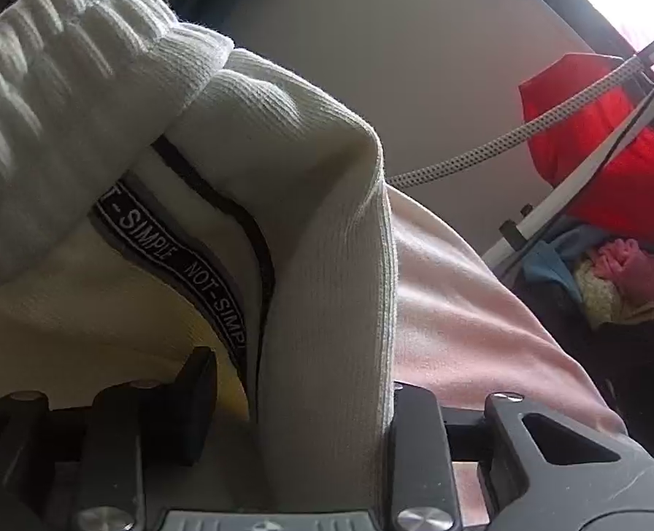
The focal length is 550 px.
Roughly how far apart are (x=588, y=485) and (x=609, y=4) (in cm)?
151.7

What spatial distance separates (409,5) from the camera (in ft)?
4.211

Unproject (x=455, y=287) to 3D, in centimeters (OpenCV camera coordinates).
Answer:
(7.8, 1.4, 32.2)

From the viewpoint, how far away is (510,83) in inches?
49.79

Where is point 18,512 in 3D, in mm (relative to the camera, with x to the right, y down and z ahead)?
(-38, 32, 56)

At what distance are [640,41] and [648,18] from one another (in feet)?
0.231

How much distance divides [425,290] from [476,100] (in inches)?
45.06

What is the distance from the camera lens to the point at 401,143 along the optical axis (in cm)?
142.0

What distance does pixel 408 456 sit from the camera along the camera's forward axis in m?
0.080

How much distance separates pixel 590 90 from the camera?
82.0cm

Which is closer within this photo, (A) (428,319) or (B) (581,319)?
(A) (428,319)

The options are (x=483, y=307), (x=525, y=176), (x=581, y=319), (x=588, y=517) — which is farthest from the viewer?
(x=525, y=176)

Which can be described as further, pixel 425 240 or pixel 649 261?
pixel 649 261

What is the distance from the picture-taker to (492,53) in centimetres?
125.5

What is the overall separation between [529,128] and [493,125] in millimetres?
448

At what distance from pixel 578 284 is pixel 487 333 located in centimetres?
91.6

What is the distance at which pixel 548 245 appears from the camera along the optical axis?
46.24 inches

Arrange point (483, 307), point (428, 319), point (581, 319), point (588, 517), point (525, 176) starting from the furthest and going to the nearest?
point (525, 176)
point (581, 319)
point (483, 307)
point (428, 319)
point (588, 517)

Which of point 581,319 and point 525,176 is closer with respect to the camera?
point 581,319

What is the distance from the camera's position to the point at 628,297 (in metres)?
1.044

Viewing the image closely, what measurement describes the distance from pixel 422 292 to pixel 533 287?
90.6cm

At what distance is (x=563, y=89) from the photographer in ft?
3.125

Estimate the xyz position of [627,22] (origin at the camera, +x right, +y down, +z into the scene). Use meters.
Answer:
(0.820, -0.620, 1.181)
